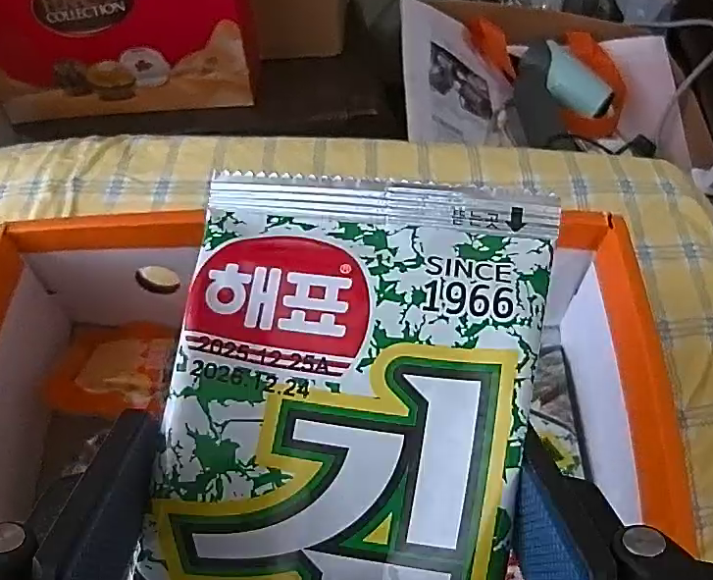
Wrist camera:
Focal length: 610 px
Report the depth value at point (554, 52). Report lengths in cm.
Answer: 57.8 centimeters.
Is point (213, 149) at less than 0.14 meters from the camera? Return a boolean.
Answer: false
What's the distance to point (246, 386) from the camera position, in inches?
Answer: 4.1 inches.
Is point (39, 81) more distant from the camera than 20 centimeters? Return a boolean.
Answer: true
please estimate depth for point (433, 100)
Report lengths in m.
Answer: 0.549 meters.
